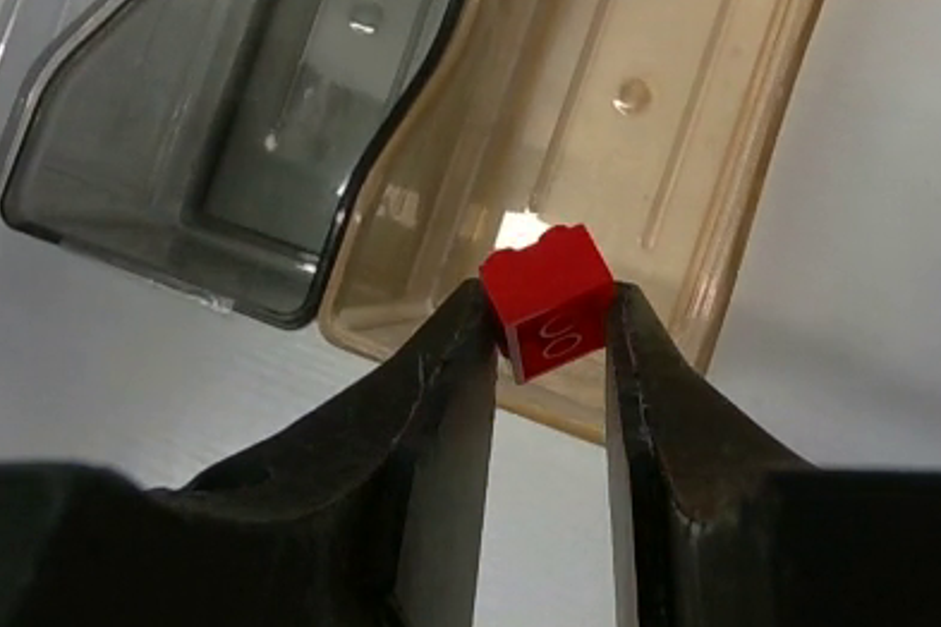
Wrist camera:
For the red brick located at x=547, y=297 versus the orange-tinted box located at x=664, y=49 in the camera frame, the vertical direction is down.
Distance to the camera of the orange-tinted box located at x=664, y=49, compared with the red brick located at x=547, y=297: farther.
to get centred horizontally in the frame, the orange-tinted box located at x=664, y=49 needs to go left.
